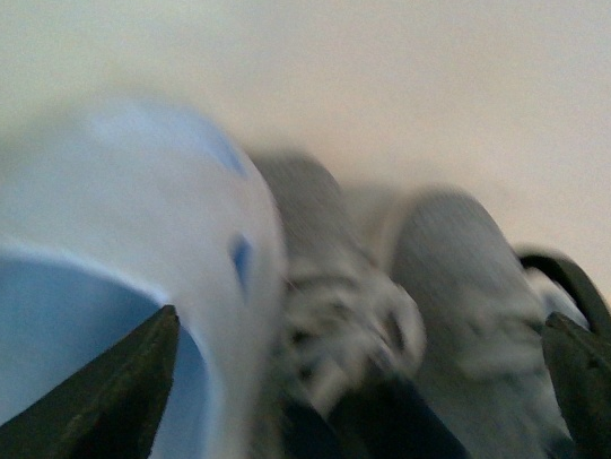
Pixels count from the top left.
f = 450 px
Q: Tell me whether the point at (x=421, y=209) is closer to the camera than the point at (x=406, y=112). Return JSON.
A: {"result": false}
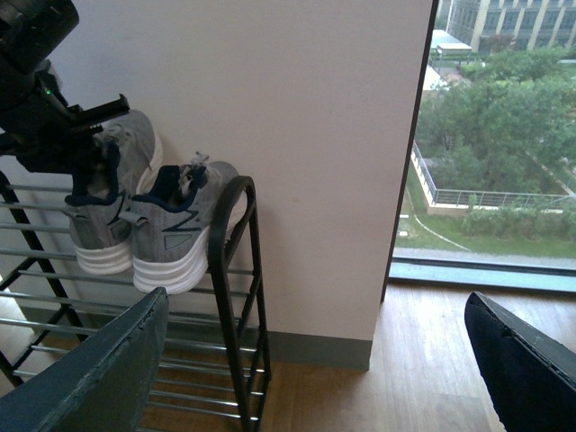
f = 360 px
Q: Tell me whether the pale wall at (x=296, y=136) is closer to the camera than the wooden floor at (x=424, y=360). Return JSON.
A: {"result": true}
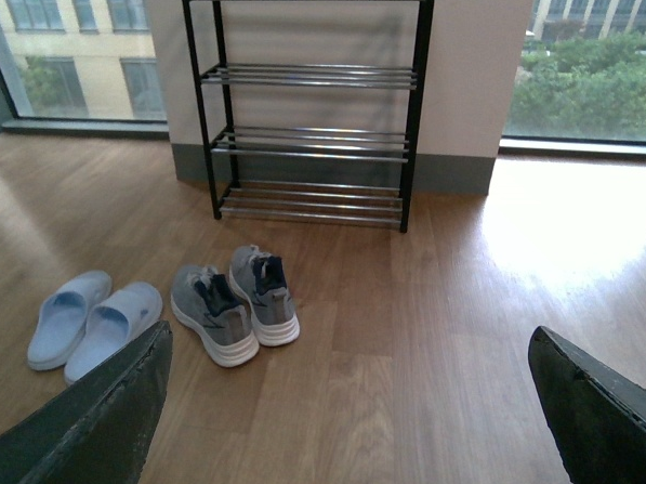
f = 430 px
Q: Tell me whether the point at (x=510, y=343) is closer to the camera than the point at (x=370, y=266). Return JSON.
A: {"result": true}
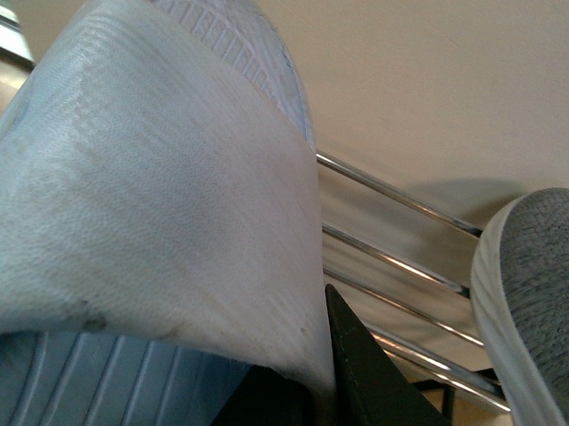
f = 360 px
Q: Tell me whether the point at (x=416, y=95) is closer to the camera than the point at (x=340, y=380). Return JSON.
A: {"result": false}
